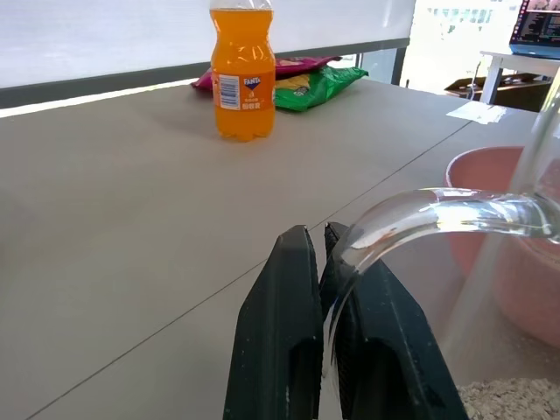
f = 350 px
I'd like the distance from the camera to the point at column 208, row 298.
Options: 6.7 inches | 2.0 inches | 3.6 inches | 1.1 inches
6.7 inches
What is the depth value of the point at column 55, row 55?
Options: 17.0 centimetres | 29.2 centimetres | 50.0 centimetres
50.0 centimetres
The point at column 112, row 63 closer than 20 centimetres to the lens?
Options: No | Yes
No
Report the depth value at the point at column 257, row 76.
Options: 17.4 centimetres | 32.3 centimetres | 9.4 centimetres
32.3 centimetres
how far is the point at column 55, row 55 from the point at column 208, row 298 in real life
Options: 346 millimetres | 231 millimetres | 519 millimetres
519 millimetres
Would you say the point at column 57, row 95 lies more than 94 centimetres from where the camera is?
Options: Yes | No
No
